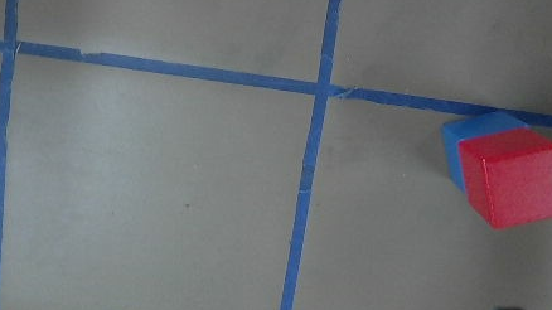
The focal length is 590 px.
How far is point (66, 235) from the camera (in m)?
0.483
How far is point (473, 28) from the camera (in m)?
0.451
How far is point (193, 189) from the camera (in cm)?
47.6
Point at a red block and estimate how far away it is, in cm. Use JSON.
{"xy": [511, 169], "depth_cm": 37.3}
